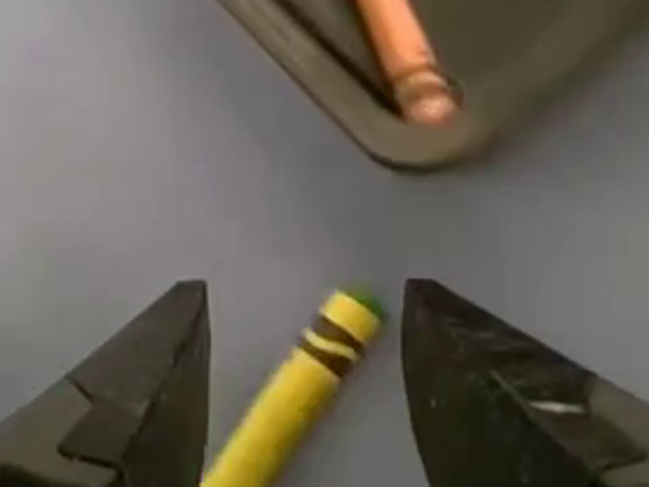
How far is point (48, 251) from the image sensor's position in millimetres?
142

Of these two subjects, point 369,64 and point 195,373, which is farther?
point 369,64

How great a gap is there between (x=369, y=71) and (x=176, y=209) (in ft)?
0.141

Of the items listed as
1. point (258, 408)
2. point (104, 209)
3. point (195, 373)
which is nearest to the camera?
point (195, 373)

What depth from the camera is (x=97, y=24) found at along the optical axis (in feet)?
0.506

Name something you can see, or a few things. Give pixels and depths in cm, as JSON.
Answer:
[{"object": "yellow wax crayon", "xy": [287, 415], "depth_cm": 12.0}]

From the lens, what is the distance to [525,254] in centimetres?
12.8

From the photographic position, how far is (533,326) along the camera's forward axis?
12.5 cm

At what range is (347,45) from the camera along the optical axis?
0.139 meters

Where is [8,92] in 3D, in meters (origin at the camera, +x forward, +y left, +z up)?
(0.153, 0.067, 0.032)

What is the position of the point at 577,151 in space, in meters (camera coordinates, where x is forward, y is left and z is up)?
(0.131, -0.042, 0.016)

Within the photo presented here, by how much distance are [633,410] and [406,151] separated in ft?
0.103

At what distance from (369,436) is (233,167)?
0.053m

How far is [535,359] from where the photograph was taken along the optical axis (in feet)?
0.266

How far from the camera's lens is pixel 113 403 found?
0.222 feet

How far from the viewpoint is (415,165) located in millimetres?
79

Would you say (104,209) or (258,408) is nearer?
(258,408)

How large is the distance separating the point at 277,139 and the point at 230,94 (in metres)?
0.014
